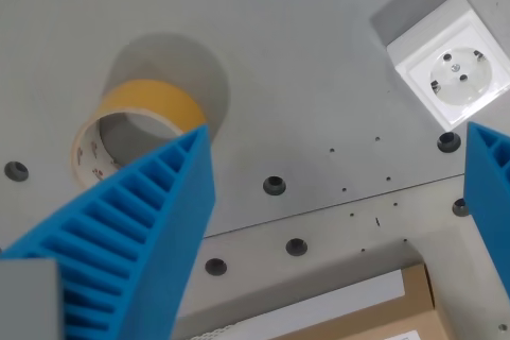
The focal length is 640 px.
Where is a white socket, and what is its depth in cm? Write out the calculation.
Position in the image: (450, 60)
Opposite edges: (421, 21), (483, 106)
Span in pixels = √((483 − 421)² + (106 − 21)²) = 105 px
Real span ≈ 7.2 cm
Depth = focal length × real span ÷ span in pixels = 640 × 7.2 ÷ 105 = 43.9 cm
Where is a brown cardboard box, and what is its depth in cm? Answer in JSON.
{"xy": [409, 312], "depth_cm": 49.1}
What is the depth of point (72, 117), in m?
0.478
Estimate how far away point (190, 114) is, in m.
0.457
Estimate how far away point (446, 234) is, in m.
0.531
